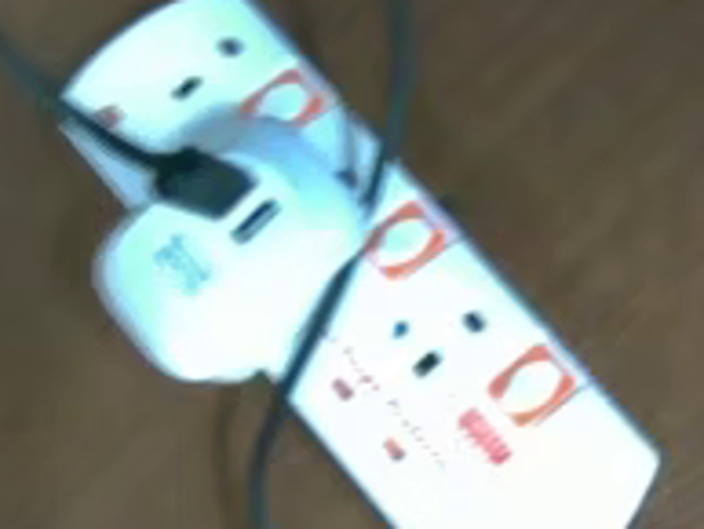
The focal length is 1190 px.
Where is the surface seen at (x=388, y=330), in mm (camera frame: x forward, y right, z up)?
(327, 11, -18)

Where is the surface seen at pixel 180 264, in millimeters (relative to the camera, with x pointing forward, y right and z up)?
(311, -44, -1)

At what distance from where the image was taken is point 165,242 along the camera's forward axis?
312 millimetres

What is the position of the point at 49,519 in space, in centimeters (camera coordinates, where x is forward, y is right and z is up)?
(37.3, -9.4, -8.0)

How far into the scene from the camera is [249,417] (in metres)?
0.36

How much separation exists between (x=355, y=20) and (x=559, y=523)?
16.9 centimetres

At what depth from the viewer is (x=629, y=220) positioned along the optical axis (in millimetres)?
344

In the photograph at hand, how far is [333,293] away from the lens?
0.33 m

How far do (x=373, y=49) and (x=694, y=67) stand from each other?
0.10 m

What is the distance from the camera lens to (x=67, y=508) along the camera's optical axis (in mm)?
372

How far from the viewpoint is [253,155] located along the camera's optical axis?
318mm

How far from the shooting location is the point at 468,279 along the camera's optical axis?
1.078 feet

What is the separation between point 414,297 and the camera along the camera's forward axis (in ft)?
1.07

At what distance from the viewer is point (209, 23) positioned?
0.36 meters
